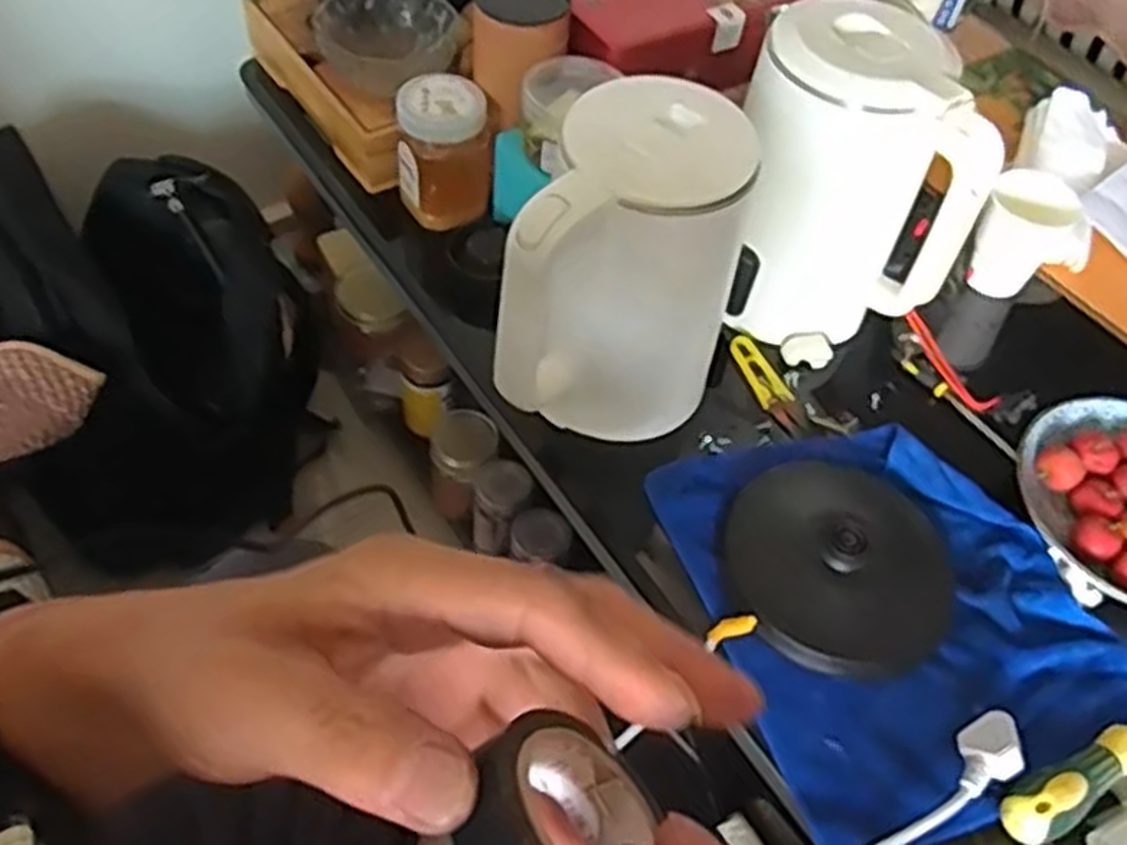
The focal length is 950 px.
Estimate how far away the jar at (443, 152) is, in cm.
79.5
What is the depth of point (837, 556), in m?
0.621
